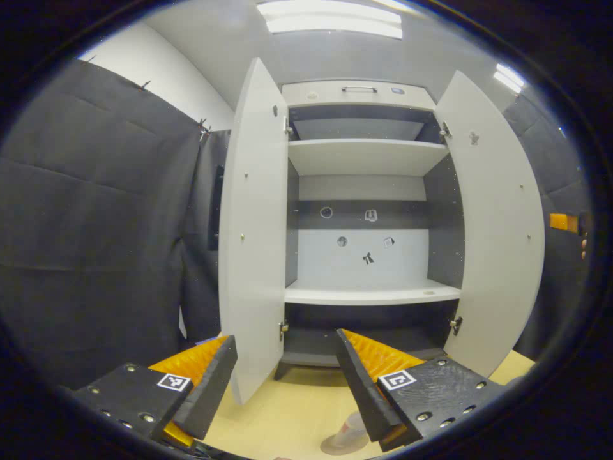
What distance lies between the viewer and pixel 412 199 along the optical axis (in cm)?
73.5

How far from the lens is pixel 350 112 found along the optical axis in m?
0.57

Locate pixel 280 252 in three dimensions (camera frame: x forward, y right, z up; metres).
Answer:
(0.453, -0.059, -0.056)

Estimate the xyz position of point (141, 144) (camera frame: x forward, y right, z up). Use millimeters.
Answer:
(705, -827, 518)

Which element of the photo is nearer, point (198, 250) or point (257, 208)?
point (257, 208)

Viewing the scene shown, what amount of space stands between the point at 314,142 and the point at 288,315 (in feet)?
1.92

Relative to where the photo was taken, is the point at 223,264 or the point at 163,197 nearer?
the point at 223,264

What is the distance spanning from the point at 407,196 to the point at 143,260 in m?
1.21

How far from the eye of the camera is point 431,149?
500 millimetres

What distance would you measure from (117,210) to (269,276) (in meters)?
0.81

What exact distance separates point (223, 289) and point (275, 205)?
24.7 cm

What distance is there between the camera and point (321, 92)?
21.16 inches

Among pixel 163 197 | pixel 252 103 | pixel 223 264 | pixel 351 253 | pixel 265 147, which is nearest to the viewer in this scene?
pixel 223 264

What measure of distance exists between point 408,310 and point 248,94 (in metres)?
0.89

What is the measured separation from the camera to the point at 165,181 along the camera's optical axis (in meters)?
0.88

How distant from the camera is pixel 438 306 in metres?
0.52

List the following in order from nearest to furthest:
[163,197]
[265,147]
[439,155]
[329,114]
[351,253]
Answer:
[265,147], [439,155], [329,114], [351,253], [163,197]

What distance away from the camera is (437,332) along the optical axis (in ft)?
1.56

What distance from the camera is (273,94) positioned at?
1.349ft

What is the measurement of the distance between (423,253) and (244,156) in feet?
2.44

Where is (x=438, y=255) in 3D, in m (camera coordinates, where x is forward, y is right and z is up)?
(0.605, 0.471, -0.098)

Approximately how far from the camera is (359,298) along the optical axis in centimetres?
48.7

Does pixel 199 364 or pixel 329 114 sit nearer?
pixel 199 364
